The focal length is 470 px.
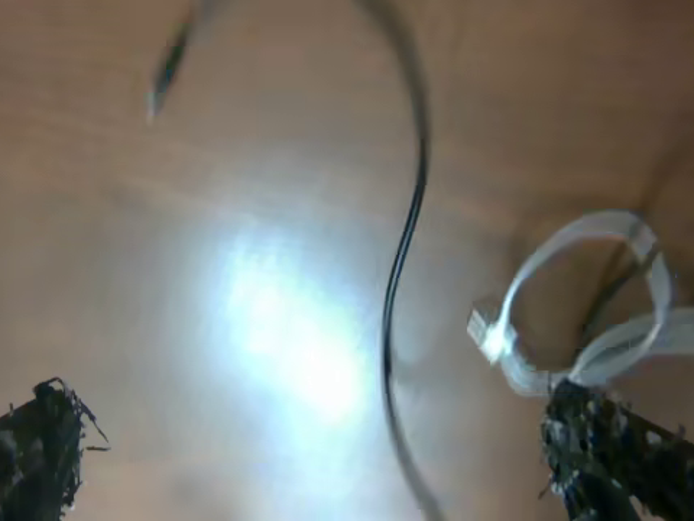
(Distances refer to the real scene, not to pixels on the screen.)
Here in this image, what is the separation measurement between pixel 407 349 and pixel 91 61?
0.230 meters

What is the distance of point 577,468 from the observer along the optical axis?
8.8 centimetres

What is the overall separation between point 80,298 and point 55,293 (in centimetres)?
1.7

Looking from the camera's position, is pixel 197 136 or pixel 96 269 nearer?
pixel 197 136

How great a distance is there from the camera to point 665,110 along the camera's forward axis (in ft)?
0.720

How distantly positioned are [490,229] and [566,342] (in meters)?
0.079

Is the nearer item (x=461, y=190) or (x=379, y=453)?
(x=461, y=190)

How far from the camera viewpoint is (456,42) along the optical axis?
0.214 m

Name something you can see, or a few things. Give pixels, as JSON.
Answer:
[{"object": "black cable", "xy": [408, 238]}]

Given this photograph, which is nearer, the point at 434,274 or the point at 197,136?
the point at 197,136

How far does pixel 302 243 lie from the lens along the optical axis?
0.257 metres

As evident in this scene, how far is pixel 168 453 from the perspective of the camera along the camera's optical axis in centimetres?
32.7

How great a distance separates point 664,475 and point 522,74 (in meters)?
0.189

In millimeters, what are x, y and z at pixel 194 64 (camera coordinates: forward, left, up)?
(224, 75, 97)

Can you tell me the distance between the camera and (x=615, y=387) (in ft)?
0.906

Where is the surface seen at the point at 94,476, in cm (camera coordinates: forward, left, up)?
(34.4, 19.5, -16.8)

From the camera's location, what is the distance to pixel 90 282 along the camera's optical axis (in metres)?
0.277

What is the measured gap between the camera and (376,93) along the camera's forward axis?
224 millimetres
